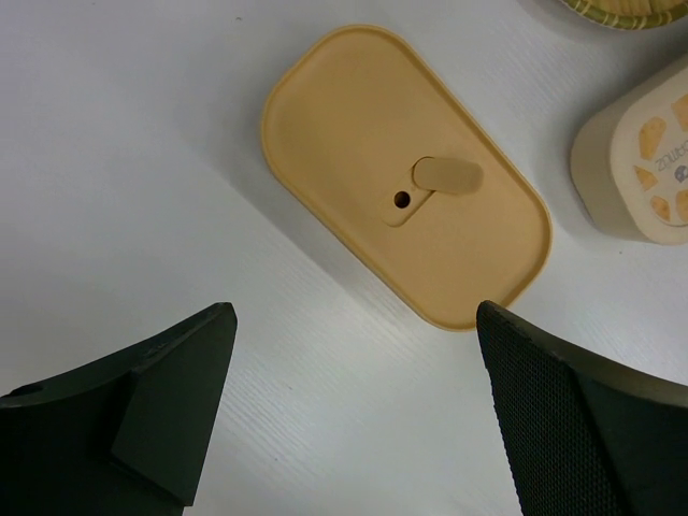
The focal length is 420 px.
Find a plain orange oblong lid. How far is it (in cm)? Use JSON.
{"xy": [369, 139], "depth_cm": 23.5}
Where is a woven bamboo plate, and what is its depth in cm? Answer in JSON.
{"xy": [629, 15], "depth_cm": 28.1}
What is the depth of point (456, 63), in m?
0.285
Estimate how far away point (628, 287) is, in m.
0.327
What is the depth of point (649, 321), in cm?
33.4
